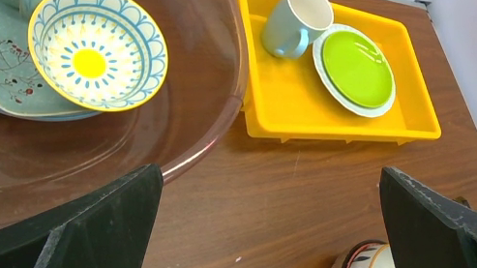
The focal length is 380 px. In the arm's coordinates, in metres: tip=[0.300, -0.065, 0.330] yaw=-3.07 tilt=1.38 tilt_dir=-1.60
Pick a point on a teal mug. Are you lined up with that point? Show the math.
Teal mug: pixel (301, 14)
Spot straight below the gripper: (126, 265)
Gap right in the image ≈ 0.163 m
Gap up in the image ≈ 0.350 m
Image right, in the arm's axes = (cos(yaw), sin(yaw)) = (cos(-3.07), sin(-3.07)) = (-0.997, -0.072)
Image up, in the arm's axes = (-sin(yaw), cos(yaw)) = (0.072, -0.997)
Move = gap right × image right + gap up × image up = 0.163 × (-0.997, -0.072) + 0.350 × (0.072, -0.997) = (-0.137, -0.361) m
New position = tip + move = (0.300, -0.065) + (-0.137, -0.361) = (0.163, -0.426) m
Length of the move = √((-0.137)² + (-0.361)²) = 0.386 m
Lined up (within 0.02 m)? 0.386 ≥ 0.02, so no
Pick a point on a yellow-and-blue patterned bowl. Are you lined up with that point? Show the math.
Yellow-and-blue patterned bowl: pixel (97, 46)
Spot straight below the gripper: (126, 265)
Gap right in the image ≈ -0.081 m
Gap up in the image ≈ 0.192 m
Image right, in the arm's axes = (cos(yaw), sin(yaw)) = (cos(-3.07), sin(-3.07)) = (-0.997, -0.072)
Image up, in the arm's axes = (-sin(yaw), cos(yaw)) = (0.072, -0.997)
Move = gap right × image right + gap up × image up = -0.081 × (-0.997, -0.072) + 0.192 × (0.072, -0.997) = (0.095, -0.186) m
New position = tip + move = (0.300, -0.065) + (0.095, -0.186) = (0.395, -0.251) m
Length of the move = √(0.095² + (-0.186)²) = 0.209 m
Lined up (within 0.02 m)? 0.209 ≥ 0.02, so no
